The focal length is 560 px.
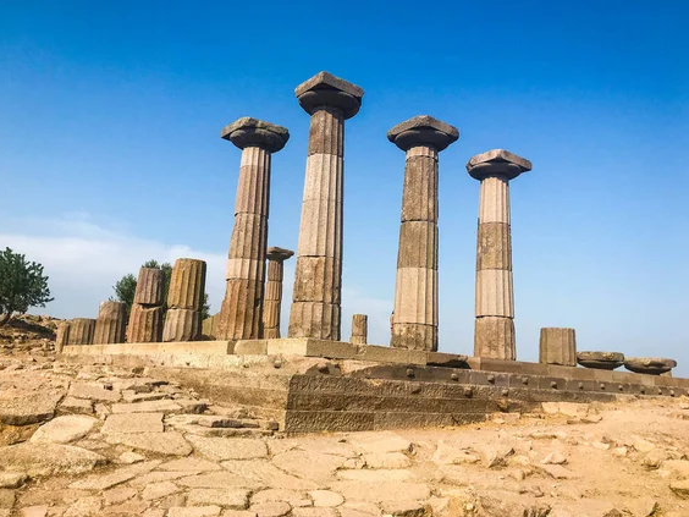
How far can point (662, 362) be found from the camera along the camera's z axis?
44.5 feet

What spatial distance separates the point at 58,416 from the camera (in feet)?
20.7

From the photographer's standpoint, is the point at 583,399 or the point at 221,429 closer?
the point at 221,429

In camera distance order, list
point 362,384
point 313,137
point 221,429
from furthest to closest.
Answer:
point 313,137
point 362,384
point 221,429

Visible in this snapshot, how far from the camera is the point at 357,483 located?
474cm

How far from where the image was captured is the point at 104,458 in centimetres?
482

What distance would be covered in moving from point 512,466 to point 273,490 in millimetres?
2530

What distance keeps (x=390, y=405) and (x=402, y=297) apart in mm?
3978

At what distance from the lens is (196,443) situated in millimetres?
5426

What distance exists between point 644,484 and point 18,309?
1174 inches

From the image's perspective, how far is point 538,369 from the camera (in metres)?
11.2

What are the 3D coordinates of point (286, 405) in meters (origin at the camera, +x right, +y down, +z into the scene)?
(-0.68, 1.72, 6.64)

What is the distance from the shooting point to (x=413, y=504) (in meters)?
4.25

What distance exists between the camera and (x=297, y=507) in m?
4.04

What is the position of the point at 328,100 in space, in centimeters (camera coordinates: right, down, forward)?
(-30, -287, 1025)

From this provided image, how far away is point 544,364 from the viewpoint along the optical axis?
37.2 ft

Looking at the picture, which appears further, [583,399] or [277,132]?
[277,132]

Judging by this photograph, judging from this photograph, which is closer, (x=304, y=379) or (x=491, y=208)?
(x=304, y=379)

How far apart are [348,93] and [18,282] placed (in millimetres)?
24234

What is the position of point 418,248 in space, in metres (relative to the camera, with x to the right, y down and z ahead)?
(1.50, -0.20, 11.48)

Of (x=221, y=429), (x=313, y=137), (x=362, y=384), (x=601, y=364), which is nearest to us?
(x=221, y=429)

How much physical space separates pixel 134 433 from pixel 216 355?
3.37 meters

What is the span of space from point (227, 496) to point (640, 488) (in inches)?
142
